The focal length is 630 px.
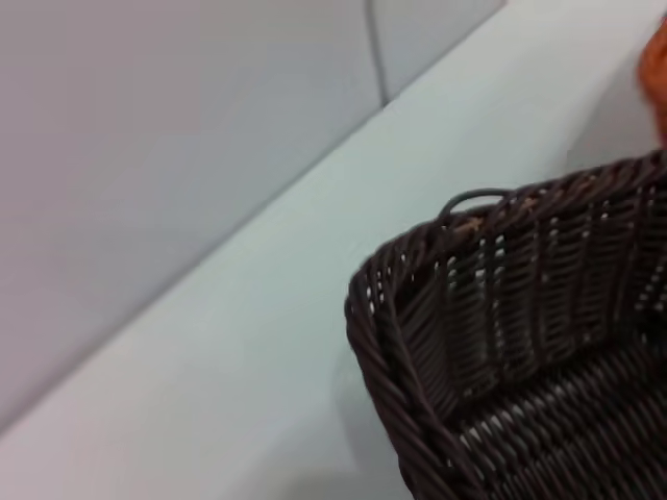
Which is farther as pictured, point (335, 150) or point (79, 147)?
point (335, 150)

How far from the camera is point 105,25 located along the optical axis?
1.079 ft

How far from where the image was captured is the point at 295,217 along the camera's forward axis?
0.492 metres

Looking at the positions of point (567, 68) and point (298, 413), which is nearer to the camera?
point (298, 413)

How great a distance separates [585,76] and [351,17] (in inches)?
7.71

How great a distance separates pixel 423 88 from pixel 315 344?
253 mm

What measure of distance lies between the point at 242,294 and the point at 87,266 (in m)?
0.107

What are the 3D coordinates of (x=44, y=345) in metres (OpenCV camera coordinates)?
(-0.185, 0.061, 0.421)

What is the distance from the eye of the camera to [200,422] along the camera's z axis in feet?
1.351

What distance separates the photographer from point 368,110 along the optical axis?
52.5 cm

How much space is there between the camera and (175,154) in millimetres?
409

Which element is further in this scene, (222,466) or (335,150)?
(335,150)

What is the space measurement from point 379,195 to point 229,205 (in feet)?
0.373

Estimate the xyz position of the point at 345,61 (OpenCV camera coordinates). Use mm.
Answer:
(14, -141, 471)

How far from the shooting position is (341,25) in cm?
44.7

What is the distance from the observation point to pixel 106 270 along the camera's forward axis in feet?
1.406

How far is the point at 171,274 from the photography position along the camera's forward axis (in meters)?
0.468

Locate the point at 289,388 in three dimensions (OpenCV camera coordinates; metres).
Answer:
(-0.024, 0.086, 0.404)

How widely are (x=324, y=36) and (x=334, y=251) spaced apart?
0.151 m

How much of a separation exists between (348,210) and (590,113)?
0.196 metres

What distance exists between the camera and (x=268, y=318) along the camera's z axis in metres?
0.443
